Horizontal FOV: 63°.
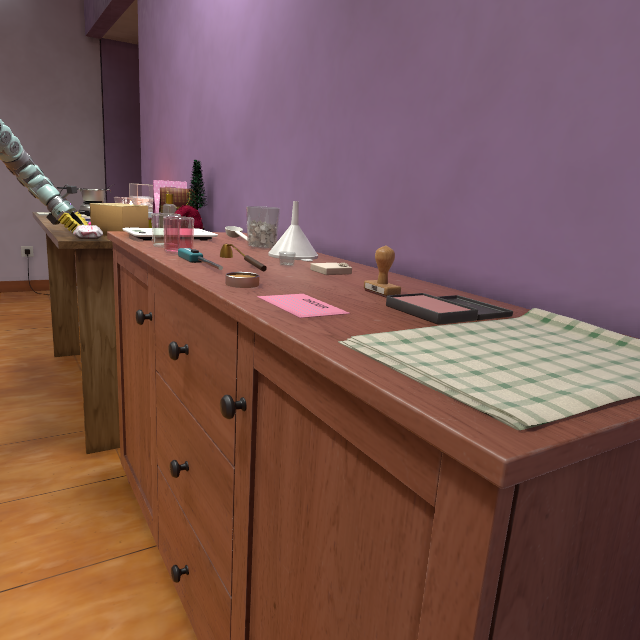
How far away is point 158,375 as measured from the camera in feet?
3.760

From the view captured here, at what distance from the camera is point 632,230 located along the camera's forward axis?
0.662 m

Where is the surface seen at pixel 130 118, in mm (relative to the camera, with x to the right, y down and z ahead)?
(-1547, -1645, 4263)

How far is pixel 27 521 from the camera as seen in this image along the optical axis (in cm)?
146.6

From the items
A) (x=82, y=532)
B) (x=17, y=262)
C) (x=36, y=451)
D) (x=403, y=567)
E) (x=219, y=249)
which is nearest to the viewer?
(x=403, y=567)

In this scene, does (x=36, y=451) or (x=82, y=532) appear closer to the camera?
(x=82, y=532)

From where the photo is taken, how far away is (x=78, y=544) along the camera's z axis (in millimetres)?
1389

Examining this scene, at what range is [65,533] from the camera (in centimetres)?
142.8

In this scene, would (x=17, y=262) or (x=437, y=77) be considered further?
(x=17, y=262)

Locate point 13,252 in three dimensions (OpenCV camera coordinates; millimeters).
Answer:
(-2388, -526, 4067)

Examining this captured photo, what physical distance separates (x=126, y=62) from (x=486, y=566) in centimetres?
468.6

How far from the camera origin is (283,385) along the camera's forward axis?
62.5 cm

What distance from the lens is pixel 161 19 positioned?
2.288 m

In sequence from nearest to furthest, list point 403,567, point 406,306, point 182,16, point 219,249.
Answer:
point 403,567
point 406,306
point 219,249
point 182,16

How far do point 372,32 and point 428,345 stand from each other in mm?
799

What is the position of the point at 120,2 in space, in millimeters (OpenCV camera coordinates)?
(-1196, -1903, 3129)

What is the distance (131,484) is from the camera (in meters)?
1.527

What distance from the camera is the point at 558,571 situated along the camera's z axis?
16.80 inches

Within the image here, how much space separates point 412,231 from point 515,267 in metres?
0.250

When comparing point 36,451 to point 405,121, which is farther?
point 36,451

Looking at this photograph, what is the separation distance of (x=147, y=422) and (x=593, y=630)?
1.075 m

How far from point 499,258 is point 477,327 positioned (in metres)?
0.248

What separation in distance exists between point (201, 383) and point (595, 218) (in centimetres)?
65.1
